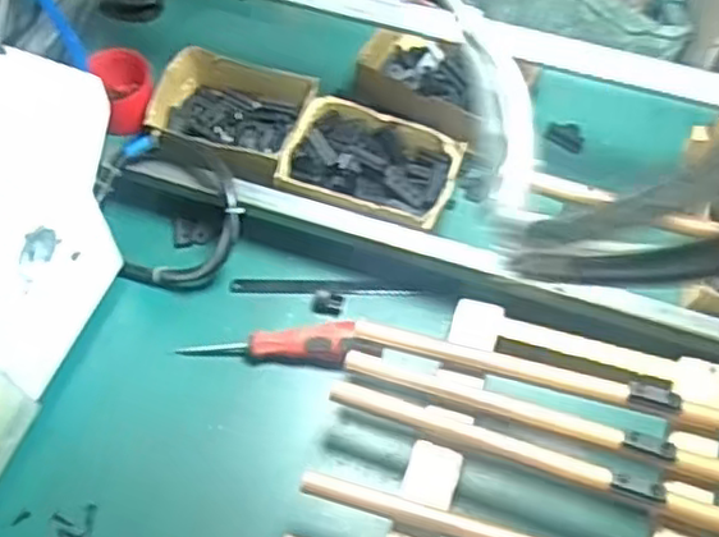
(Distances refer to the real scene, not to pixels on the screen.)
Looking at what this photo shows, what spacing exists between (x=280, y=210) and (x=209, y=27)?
30.4cm

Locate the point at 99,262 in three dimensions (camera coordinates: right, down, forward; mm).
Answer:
(-208, -5, 636)

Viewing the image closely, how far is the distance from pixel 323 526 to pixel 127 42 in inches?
21.01

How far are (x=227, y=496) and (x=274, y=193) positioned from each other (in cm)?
24.5

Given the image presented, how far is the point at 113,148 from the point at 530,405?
401mm

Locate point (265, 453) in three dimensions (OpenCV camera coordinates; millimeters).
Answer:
(-72, 140, 610)

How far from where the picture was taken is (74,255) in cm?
59.6

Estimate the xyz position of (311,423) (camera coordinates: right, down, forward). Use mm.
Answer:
(-37, 120, 622)

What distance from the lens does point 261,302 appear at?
0.68m

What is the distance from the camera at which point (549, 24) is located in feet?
3.44

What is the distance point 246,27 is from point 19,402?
48.0cm

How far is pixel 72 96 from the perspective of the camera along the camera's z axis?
543mm

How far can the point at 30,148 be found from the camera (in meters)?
0.52

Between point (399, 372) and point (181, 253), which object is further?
point (181, 253)

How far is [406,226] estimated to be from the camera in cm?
67.6

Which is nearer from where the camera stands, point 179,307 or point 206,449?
point 206,449

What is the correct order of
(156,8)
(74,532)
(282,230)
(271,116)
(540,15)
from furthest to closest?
(540,15) → (156,8) → (271,116) → (282,230) → (74,532)

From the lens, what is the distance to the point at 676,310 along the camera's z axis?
2.100ft

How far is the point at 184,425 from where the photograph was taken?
624 mm

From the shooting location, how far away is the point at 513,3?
1059 millimetres

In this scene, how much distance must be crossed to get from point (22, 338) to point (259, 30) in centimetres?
46.1

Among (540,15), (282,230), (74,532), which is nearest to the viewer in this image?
(74,532)

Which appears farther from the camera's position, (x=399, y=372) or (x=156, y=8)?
(x=156, y=8)
